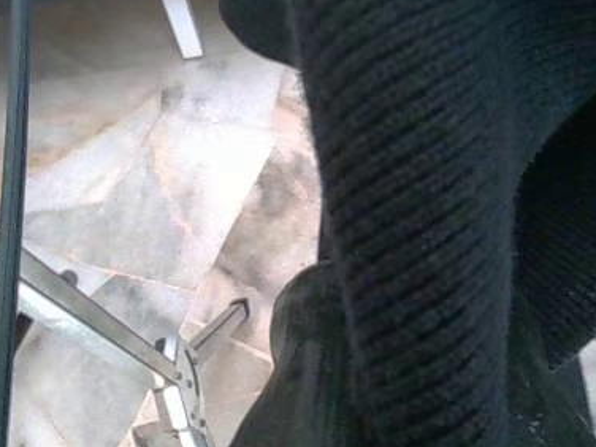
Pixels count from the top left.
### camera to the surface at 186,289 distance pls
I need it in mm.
That's 928 millimeters.

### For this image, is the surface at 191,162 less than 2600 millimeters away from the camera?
Yep

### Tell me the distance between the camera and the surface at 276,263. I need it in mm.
930 millimeters, roughly.

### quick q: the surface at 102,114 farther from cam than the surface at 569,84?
Yep

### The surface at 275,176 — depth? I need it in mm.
Maybe 1025 millimeters.

